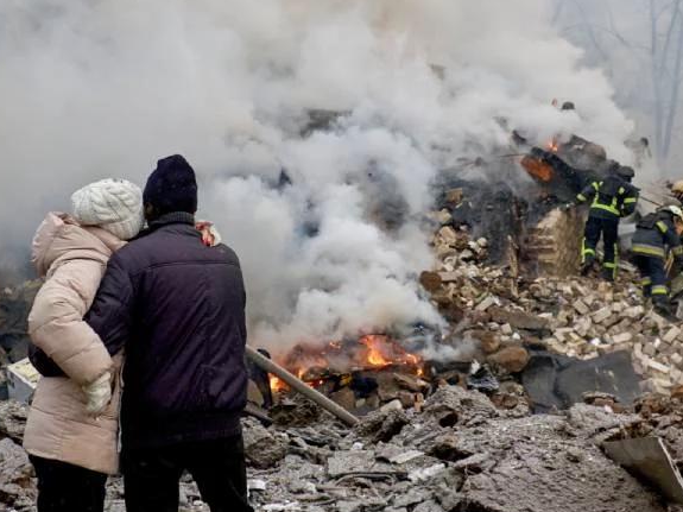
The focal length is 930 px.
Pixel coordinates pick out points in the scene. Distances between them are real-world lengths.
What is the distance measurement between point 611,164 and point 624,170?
0.78 meters

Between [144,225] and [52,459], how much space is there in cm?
75

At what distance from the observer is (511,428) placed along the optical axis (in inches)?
197

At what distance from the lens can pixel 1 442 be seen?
4.85 metres

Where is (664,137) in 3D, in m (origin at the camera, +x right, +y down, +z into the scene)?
(10.90, -3.99, 31.66)

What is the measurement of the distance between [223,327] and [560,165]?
37.0 ft

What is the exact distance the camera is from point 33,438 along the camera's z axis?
8.58ft

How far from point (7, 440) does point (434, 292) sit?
591 cm

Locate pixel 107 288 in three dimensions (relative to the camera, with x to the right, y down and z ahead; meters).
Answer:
(-0.66, 0.09, 2.62)

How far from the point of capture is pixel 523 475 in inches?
161

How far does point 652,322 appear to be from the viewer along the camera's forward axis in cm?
1081

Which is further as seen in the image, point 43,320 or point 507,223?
point 507,223

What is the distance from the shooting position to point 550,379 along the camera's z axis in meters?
9.08

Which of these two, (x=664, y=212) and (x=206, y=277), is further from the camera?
(x=664, y=212)

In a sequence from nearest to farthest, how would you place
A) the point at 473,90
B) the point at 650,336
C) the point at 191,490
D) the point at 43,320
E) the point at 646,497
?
the point at 43,320 → the point at 646,497 → the point at 191,490 → the point at 650,336 → the point at 473,90

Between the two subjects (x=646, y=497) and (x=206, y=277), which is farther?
(x=646, y=497)

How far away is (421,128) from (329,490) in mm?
9557

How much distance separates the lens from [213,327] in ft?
8.92

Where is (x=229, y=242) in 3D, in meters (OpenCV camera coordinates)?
(-1.18, -0.13, 9.87)

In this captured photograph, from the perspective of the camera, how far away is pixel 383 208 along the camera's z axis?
39.1 ft

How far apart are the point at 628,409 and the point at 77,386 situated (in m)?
4.87

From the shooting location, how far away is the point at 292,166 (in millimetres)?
11557

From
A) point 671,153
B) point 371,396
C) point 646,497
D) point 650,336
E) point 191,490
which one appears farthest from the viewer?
point 671,153
